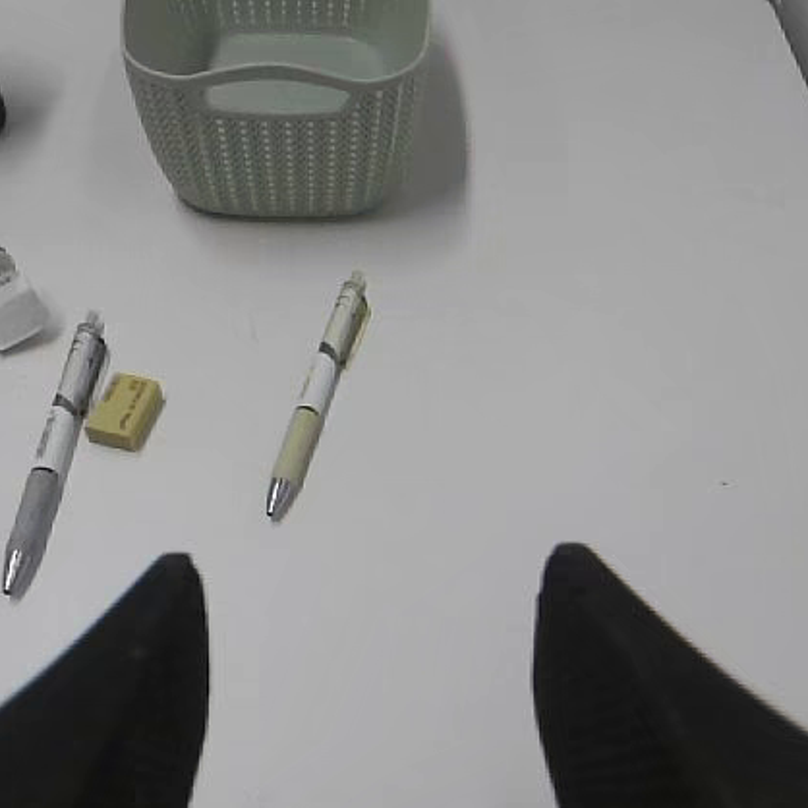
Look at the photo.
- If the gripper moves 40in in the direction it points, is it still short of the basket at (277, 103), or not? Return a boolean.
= False
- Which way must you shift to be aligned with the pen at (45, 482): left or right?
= left
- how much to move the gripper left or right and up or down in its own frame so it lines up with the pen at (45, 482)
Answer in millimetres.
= 130 left / 106 down
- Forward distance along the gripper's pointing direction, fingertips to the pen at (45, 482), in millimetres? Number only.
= 245
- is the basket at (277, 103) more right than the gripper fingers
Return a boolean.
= False
